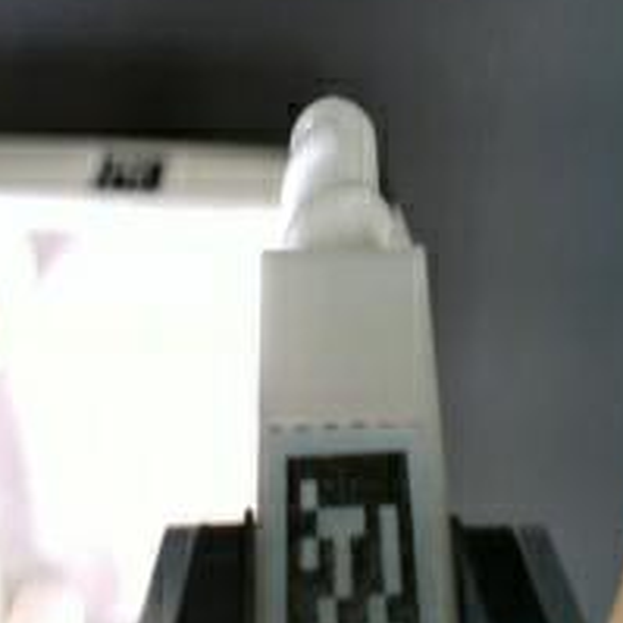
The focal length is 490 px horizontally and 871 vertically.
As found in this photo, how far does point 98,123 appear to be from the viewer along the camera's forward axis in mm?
186

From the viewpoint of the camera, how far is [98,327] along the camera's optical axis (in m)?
0.21

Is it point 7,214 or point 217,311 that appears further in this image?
point 217,311

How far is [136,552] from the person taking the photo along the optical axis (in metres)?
0.24

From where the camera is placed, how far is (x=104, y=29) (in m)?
0.18

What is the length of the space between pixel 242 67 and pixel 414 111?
0.07m

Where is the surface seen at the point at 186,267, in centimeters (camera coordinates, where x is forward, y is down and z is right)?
(20.3, -1.0, -5.1)

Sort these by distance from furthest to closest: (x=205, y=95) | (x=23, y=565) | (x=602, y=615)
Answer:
1. (x=602, y=615)
2. (x=23, y=565)
3. (x=205, y=95)

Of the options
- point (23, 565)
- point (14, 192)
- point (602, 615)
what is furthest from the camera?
point (602, 615)

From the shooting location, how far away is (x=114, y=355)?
21.2 centimetres

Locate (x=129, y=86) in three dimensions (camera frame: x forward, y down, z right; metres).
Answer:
(0.183, -0.047, -0.067)

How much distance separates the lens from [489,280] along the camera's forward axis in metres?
0.22

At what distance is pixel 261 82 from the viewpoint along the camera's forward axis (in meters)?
0.19

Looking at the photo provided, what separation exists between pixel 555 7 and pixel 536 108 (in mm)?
22

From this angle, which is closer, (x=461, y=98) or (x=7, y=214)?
(x=7, y=214)

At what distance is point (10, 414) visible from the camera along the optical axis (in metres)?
0.22

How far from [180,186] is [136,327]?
55 millimetres

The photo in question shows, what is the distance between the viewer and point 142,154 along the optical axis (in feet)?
0.60

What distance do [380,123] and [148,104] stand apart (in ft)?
0.29

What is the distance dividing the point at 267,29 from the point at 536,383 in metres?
0.16

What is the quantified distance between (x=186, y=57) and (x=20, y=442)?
124 mm

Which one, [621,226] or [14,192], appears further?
[621,226]

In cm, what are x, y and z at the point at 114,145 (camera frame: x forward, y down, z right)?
(18.4, -3.5, -7.3)
